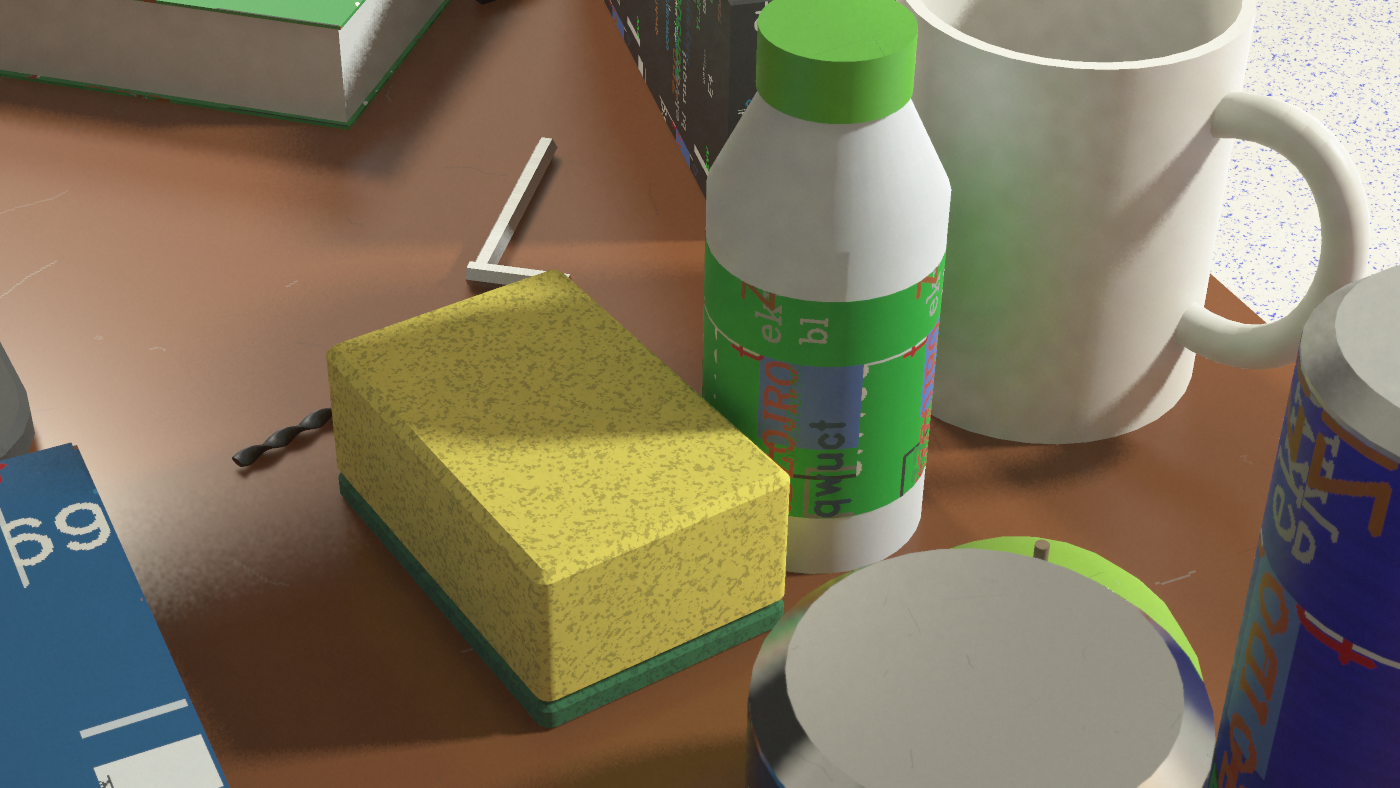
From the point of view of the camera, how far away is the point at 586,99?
63.6cm

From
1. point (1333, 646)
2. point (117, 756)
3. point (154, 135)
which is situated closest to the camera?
point (1333, 646)

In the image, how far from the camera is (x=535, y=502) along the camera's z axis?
432 millimetres

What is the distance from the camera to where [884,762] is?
24.8cm

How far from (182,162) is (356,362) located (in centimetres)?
16.4

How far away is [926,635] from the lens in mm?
264

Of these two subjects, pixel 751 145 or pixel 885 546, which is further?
pixel 885 546

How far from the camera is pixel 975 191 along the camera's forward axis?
0.48 m

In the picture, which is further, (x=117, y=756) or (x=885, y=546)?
(x=885, y=546)

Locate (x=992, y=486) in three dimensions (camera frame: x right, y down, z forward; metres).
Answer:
(0.064, 0.020, 0.501)

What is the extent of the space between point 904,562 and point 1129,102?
213 millimetres

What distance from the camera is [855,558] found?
0.48 meters

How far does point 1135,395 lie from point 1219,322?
0.97 inches

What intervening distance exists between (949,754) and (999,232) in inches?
9.80

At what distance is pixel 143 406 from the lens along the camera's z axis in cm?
51.9

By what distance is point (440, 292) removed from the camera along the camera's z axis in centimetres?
55.8

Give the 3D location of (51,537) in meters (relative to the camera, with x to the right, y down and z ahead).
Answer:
(-0.123, 0.027, 0.434)
